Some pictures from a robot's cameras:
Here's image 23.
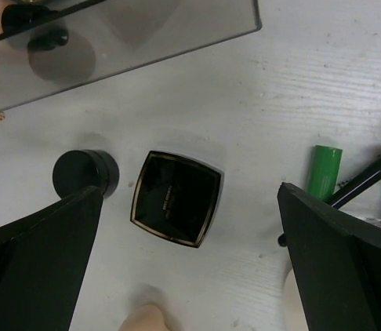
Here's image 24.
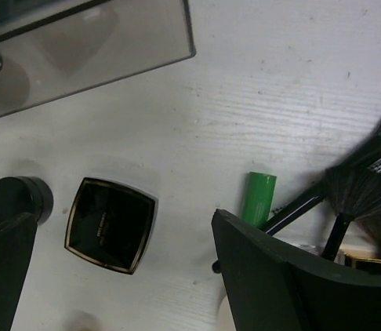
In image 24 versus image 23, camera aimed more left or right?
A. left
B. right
B.
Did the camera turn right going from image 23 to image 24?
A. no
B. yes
B.
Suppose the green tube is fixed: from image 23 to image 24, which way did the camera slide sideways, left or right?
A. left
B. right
B.
